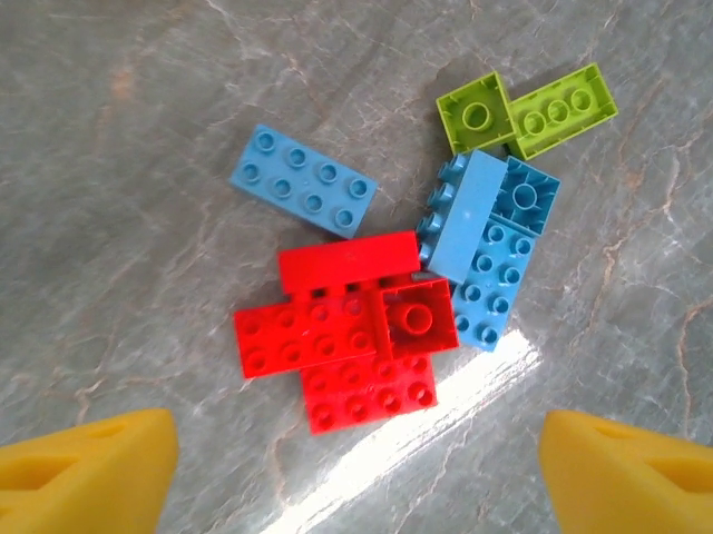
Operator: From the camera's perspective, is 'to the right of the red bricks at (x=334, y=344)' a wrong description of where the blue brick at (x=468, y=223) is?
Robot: no
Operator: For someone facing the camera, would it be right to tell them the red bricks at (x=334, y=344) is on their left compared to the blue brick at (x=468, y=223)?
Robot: no
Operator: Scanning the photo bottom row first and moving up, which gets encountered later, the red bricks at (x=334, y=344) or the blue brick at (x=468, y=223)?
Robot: the blue brick
